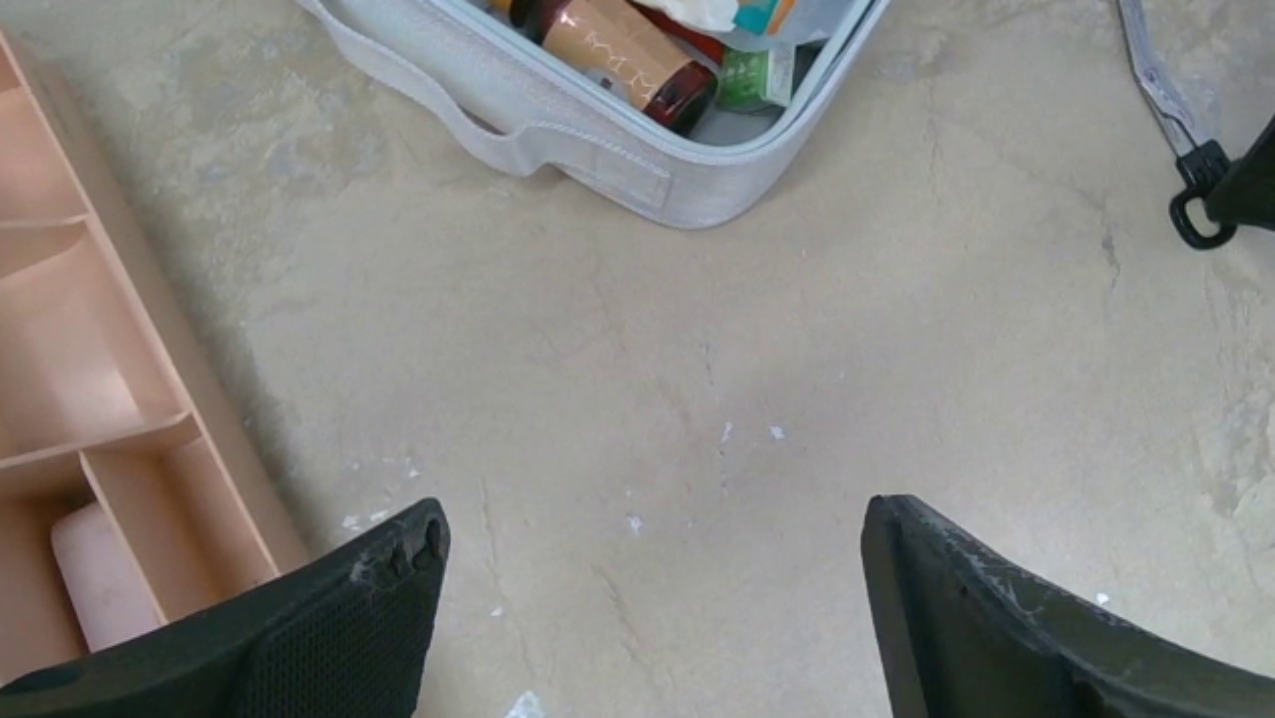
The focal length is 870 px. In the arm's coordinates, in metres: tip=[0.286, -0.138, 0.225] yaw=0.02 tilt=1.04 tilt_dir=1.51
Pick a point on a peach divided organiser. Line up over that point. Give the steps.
Peach divided organiser: at (37, 397)
Spot straight below the gripper: (619, 536)
Error right in the picture ≈ -0.207 m
Error up in the picture ≈ 0.046 m
Picture right, in the arm's axes = (cos(yaw), sin(yaw)) = (cos(0.02), sin(0.02)) = (1.000, 0.020)
Picture up, in the arm's axes = (-sin(yaw), cos(yaw)) = (-0.020, 1.000)
Move = error right · picture right + error up · picture up = -0.207 · (1.000, 0.020) + 0.046 · (-0.020, 1.000) = (-0.208, 0.042) m
Goal = tip + move = (0.286, -0.138) + (-0.208, 0.042) = (0.078, -0.096) m
Distance to move = √((-0.208)² + 0.042²) = 0.212 m
Lined up before the move (within 0.02 m)? 0.212 ≥ 0.02, so no
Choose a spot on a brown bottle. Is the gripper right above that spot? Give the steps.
Brown bottle: at (570, 15)
Spot straight below the gripper: (619, 536)
Error right in the picture ≈ -0.027 m
Error up in the picture ≈ 0.196 m
Picture right, in the arm's axes = (cos(yaw), sin(yaw)) = (cos(0.02), sin(0.02)) = (1.000, 0.020)
Picture up, in the arm's axes = (-sin(yaw), cos(yaw)) = (-0.020, 1.000)
Move = error right · picture right + error up · picture up = -0.027 · (1.000, 0.020) + 0.196 · (-0.020, 1.000) = (-0.031, 0.195) m
Goal = tip + move = (0.286, -0.138) + (-0.031, 0.195) = (0.255, 0.057) m
Distance to move = √((-0.031)² + 0.195²) = 0.197 m
Lined up (within 0.02 m)? 0.197 ≥ 0.02, so no
